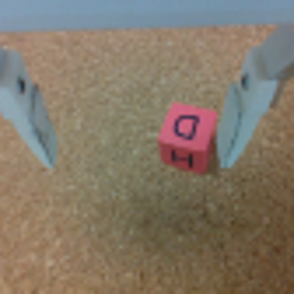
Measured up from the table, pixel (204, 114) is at 0.033 m.
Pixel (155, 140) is 0.000 m above the table.
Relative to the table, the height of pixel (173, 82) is 0.000 m.
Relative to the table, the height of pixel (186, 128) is 0.033 m.
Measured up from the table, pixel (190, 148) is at 0.033 m.
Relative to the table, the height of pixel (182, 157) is 0.018 m.
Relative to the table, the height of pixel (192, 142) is 0.034 m.
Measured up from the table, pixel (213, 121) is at 0.033 m.
